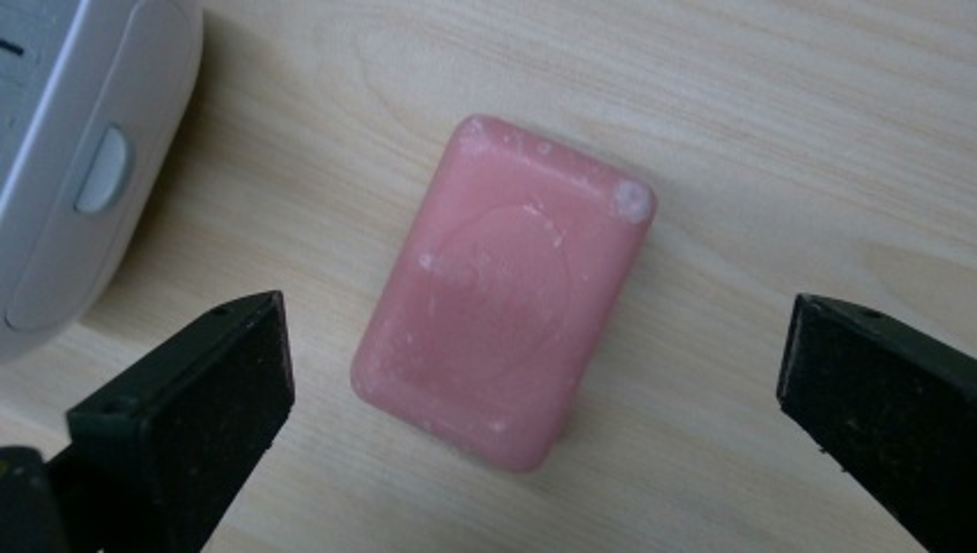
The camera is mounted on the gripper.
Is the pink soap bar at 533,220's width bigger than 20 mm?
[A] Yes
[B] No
A
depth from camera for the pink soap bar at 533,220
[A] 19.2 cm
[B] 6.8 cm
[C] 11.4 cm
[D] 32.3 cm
C
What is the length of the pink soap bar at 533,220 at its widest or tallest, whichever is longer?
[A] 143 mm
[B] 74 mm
B
